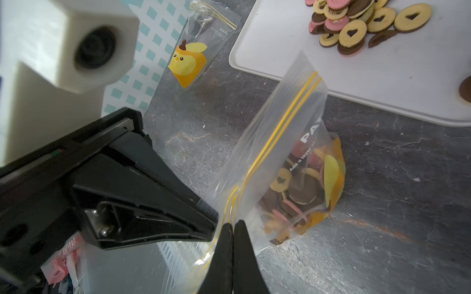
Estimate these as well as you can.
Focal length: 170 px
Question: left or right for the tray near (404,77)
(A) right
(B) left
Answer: (A) right

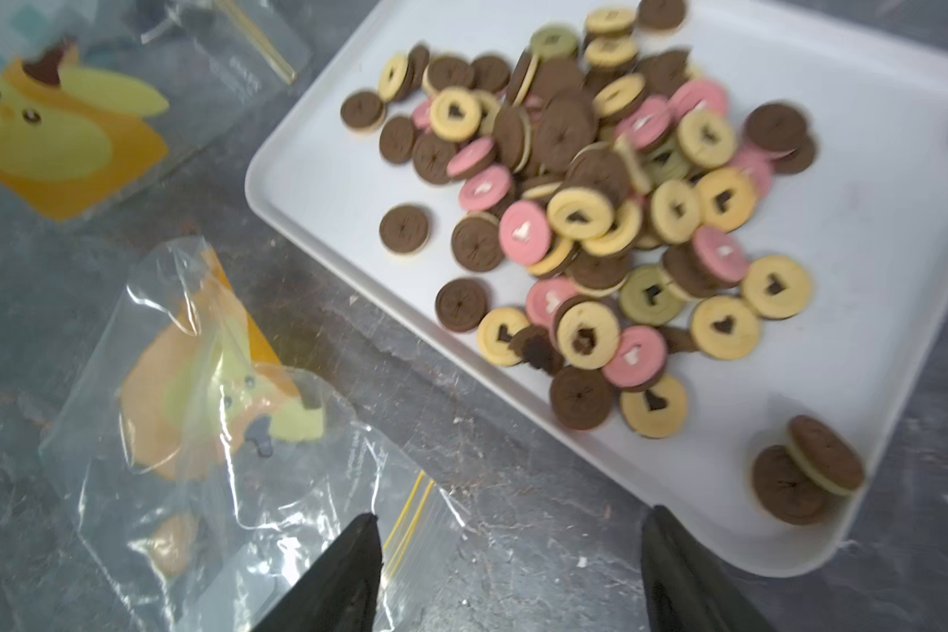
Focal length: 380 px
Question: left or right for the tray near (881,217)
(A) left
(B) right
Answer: (B) right

